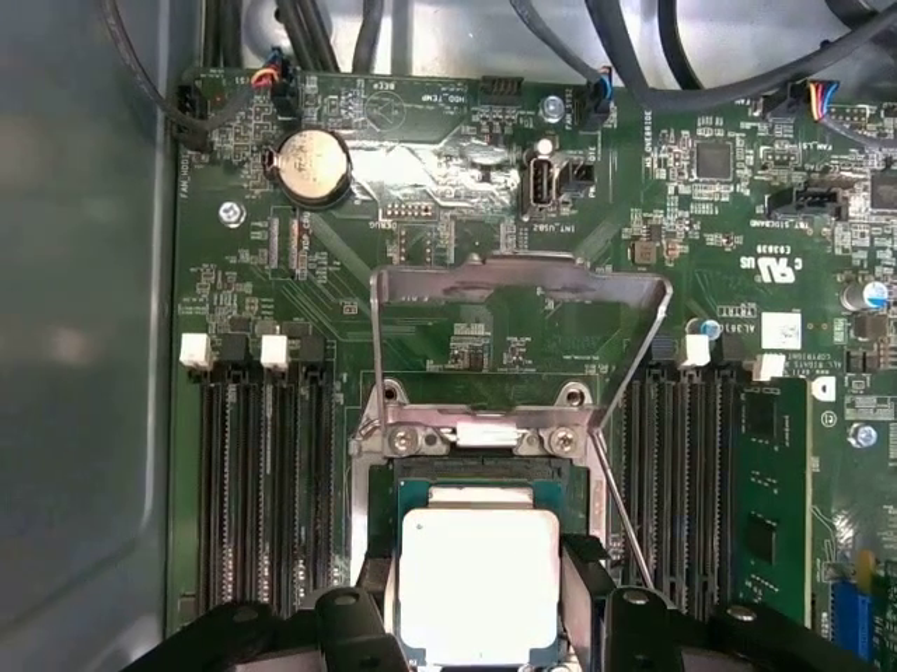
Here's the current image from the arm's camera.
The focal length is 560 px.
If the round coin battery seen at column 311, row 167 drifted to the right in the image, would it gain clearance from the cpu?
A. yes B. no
B.
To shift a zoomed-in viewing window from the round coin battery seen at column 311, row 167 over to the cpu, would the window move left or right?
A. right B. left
A.
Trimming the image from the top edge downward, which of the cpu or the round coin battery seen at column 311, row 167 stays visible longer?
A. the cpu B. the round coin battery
A.
